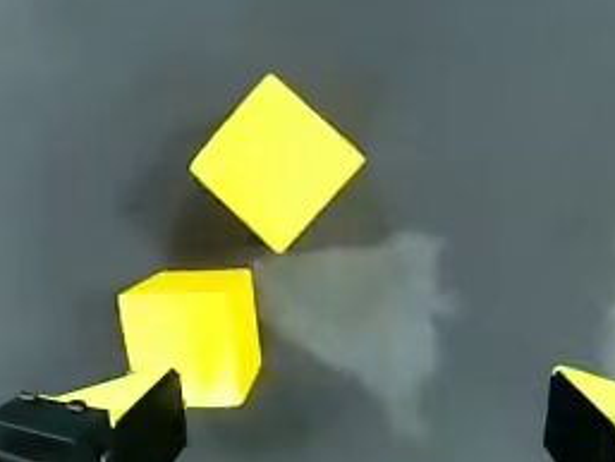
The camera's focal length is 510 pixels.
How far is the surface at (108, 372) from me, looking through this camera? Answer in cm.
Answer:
15.9 cm
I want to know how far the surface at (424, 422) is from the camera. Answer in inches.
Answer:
5.9 in
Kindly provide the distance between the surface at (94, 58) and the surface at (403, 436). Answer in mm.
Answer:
157 mm
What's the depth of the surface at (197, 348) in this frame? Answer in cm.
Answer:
12.1 cm
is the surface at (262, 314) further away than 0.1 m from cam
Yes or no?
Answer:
Yes
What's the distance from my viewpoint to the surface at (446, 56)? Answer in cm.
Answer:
13.6 cm
